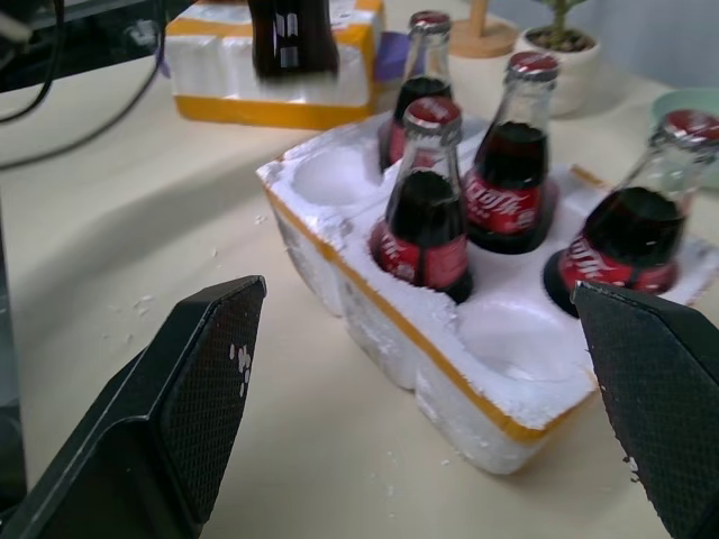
the surface at (543, 427)-the surface at (465, 298) closer to camera	The surface at (543, 427)
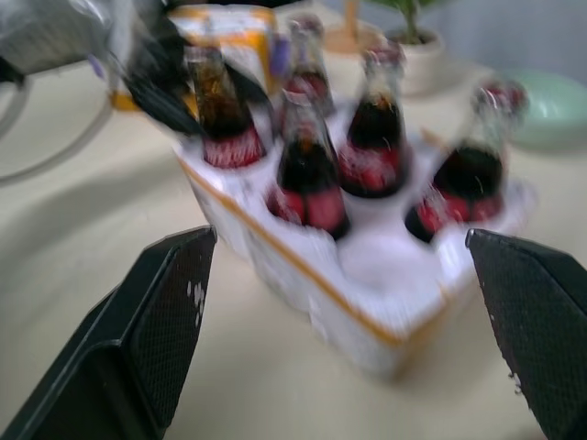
the surface at (257, 30)-the surface at (217, 106) closer to camera	The surface at (217, 106)
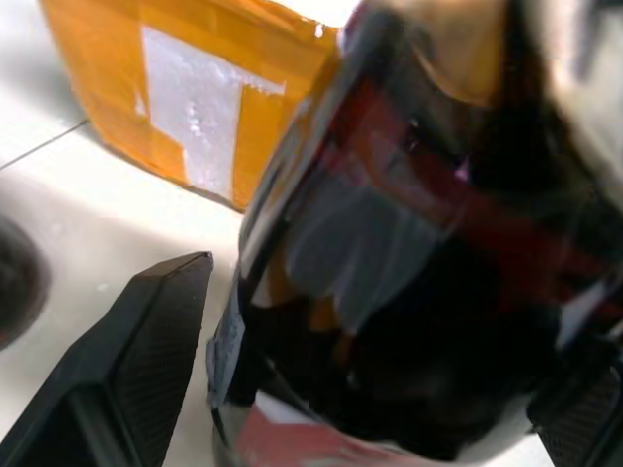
the surface at (145, 334)-the surface at (177, 149) closer to camera	The surface at (145, 334)
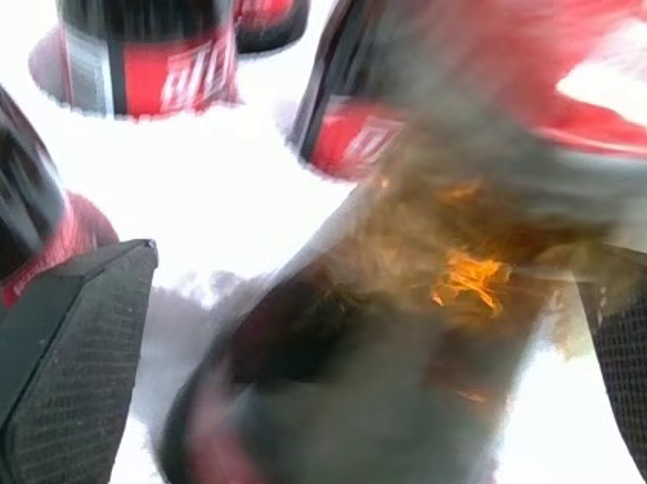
the surface at (14, 365)-the surface at (578, 325) closer to camera	The surface at (14, 365)
